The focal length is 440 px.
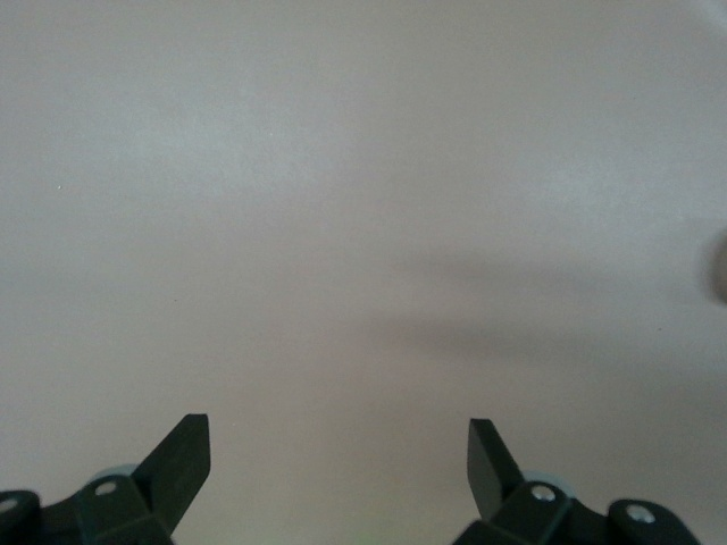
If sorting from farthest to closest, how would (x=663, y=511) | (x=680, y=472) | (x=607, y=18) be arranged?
(x=680, y=472) → (x=607, y=18) → (x=663, y=511)

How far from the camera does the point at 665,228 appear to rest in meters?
0.59

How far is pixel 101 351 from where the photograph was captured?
23.93 inches

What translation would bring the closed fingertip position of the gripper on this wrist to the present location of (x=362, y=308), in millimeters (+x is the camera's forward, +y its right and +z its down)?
(439, 5, -20)

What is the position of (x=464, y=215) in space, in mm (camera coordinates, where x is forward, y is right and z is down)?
(586, 129, -83)

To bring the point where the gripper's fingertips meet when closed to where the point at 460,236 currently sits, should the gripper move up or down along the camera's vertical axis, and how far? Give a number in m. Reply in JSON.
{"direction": "up", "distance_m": 0.117}

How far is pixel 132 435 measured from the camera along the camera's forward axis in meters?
0.63

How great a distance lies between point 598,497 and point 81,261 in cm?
81.1

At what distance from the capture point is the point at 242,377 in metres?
0.62

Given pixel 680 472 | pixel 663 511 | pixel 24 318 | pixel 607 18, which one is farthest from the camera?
pixel 680 472

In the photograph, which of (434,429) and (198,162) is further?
(434,429)

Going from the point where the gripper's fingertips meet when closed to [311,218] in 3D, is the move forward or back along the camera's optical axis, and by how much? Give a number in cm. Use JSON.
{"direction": "forward", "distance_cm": 42.0}

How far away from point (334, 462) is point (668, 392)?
1.615 feet

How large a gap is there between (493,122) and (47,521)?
0.58 m

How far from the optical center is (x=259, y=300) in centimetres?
60.0

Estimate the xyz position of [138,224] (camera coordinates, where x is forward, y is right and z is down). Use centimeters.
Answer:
(58.2, -30.4, -7.1)

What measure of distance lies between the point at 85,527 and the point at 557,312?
1.994 ft

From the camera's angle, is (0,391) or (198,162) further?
(0,391)

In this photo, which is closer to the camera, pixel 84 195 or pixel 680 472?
pixel 84 195

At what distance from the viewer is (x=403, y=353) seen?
614mm

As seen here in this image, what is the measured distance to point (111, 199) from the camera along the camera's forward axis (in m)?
0.58

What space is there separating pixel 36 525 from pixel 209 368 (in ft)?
1.77

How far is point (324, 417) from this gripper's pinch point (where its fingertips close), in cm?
48.5

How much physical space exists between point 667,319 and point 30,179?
0.88 meters

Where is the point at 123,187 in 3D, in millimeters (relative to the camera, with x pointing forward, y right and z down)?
(574, -320, -118)

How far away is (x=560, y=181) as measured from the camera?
58.1cm

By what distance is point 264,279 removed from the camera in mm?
595
